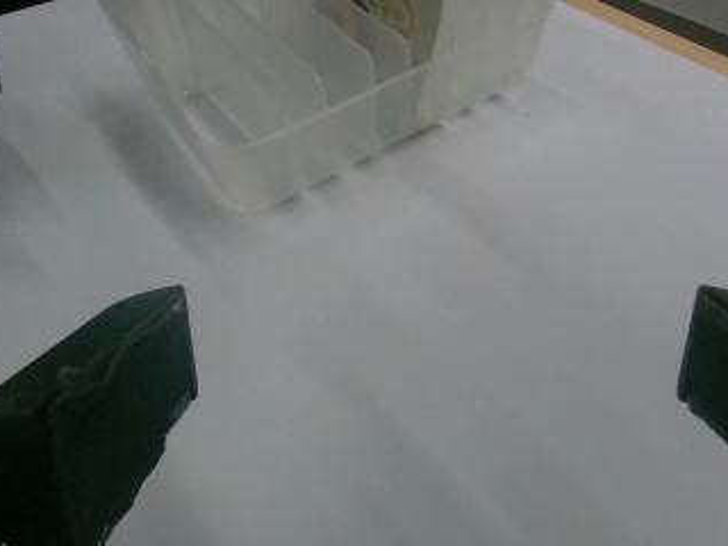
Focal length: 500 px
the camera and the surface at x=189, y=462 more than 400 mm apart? no
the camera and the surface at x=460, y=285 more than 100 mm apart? yes
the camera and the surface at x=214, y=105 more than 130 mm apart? yes
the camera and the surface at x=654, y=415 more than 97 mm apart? yes
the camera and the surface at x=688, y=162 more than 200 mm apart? yes
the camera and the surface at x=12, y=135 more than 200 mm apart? yes
